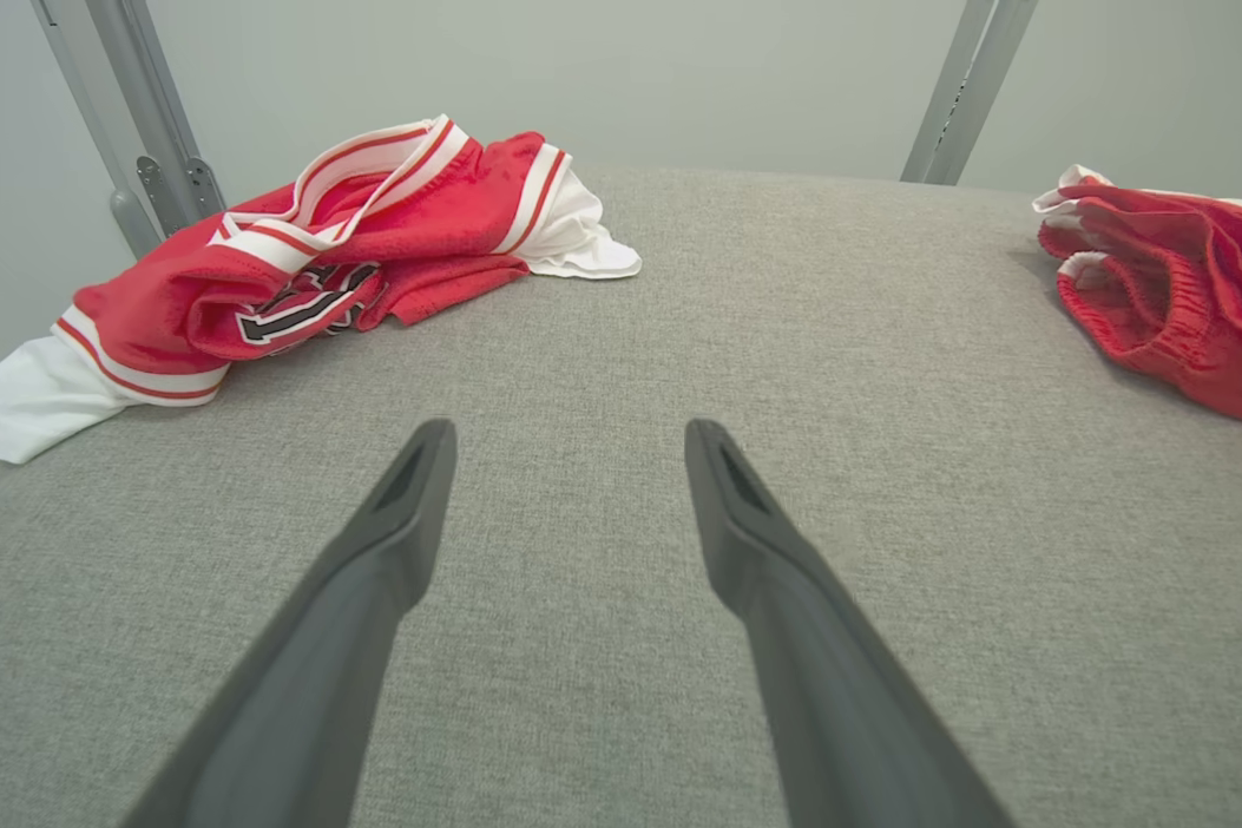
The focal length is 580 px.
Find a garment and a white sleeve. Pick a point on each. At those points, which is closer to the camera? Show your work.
Garment: pixel (424, 216), depth ≈ 29.5 cm
White sleeve: pixel (51, 396), depth ≈ 24.5 cm
Compare the depths: 24.5 < 29.5
Closer: white sleeve
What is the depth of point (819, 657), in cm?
6.3
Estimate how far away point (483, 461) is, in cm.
22.4
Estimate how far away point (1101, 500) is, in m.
0.208
